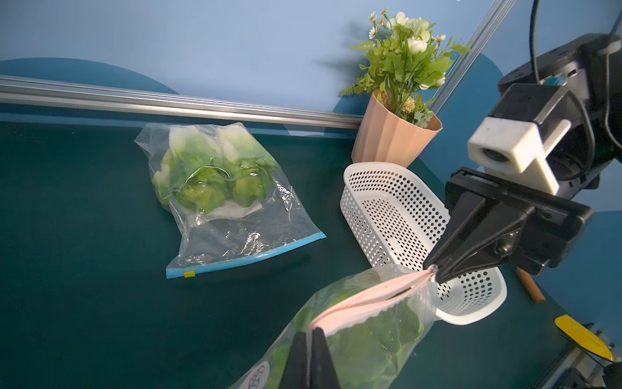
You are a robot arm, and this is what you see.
Find which of the spot at pixel (x=307, y=199) and the spot at pixel (x=218, y=357) lies farther from the camera. Answer: spot at pixel (x=307, y=199)
How far does the camera sit from the spot at pixel (x=378, y=52)? In centimeters, please. Digits only. Answer: 45.4
how far between the spot at pixel (x=218, y=357) and the spot at pixel (x=193, y=41)
In centimeters, please. Digits only. Answer: 51.4
How far from the camera would you say the spot at pixel (x=193, y=41) is? In centimeters, please. Digits only. Answer: 42.0
Say the depth of the spot at pixel (x=317, y=328). In centimeters, please. Digits only. Answer: 9.4
Is the spot at pixel (x=210, y=64) nearer than 74 cm to the camera or not? Reply YES or NO. Answer: YES
Please tell me the depth of the spot at pixel (x=123, y=43) as seen from the camera. In centimeters, please. Digits only. Answer: 38.4
The spot at pixel (x=378, y=52) to the spot at pixel (x=123, y=43), how far? In centimeters, please. Digits only. Answer: 47.9
